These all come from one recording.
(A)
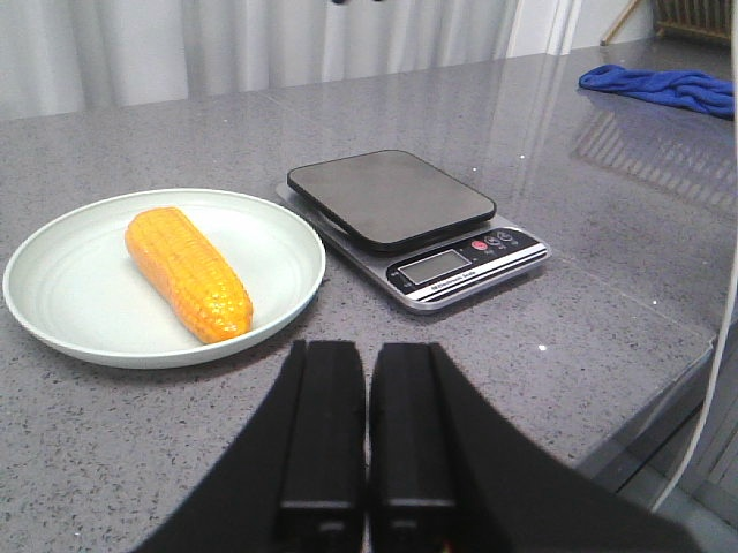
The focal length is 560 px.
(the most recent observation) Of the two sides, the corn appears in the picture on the left.
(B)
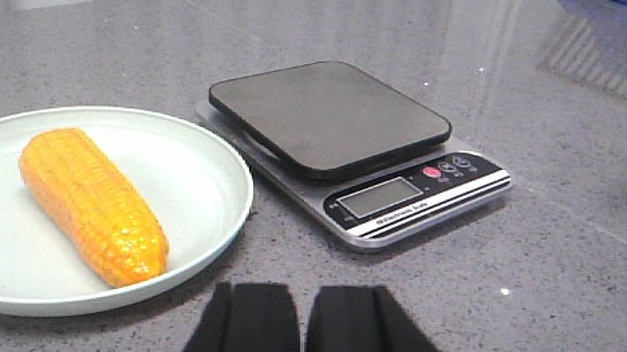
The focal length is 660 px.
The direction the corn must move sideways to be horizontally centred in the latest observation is right.
